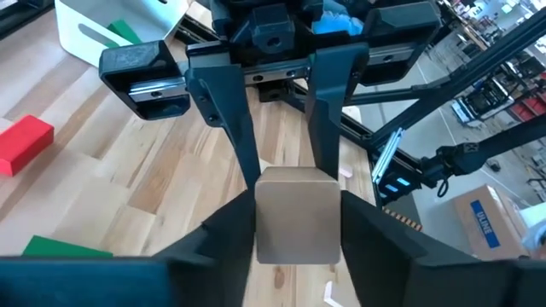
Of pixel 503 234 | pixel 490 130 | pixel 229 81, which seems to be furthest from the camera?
pixel 490 130

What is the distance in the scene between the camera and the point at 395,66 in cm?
18.5

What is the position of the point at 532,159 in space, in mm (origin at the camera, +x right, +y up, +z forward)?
(4959, -73, 5254)

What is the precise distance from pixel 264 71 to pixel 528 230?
3.440 meters

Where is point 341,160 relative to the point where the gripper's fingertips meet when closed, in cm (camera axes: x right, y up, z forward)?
(15.4, 0.8, 56.8)

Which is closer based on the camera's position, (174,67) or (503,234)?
(174,67)

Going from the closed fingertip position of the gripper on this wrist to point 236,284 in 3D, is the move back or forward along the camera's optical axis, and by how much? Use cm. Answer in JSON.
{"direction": "back", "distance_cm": 3.6}

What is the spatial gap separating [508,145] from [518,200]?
4176mm

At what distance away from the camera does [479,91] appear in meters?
4.768

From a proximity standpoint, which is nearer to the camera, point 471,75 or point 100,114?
point 100,114

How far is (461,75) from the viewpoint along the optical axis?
1.915ft

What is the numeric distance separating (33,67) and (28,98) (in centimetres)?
5.6

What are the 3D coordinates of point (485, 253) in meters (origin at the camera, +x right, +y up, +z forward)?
(1.861, -0.861, 2.409)

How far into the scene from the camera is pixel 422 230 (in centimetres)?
230.1

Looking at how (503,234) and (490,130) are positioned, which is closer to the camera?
(503,234)

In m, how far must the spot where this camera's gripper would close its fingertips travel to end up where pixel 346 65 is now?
0.077

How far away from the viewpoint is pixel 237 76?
0.138m

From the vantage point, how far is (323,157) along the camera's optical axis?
139 mm

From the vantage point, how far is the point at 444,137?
3.813 metres

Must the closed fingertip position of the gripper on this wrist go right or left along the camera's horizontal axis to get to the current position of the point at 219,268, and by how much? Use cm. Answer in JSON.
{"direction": "left", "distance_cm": 2.2}

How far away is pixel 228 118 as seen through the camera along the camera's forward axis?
0.141 m

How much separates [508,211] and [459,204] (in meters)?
0.388

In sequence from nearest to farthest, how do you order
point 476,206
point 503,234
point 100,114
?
1. point 100,114
2. point 503,234
3. point 476,206

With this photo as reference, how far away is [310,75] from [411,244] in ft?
0.366

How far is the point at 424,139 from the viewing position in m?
3.335

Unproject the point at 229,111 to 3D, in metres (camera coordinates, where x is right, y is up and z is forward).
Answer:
(-0.023, 0.023, 0.141)

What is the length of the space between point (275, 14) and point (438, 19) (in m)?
0.089
